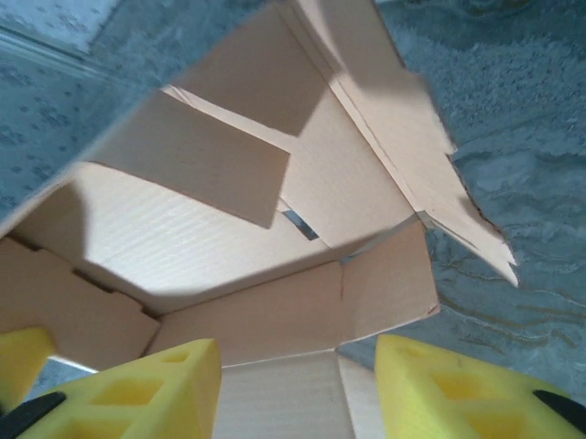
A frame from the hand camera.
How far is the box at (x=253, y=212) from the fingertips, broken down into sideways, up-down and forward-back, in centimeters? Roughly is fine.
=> left: 1, up: 3, forward: 2
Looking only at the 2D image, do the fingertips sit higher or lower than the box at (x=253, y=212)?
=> lower
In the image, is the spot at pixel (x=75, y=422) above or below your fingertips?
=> below
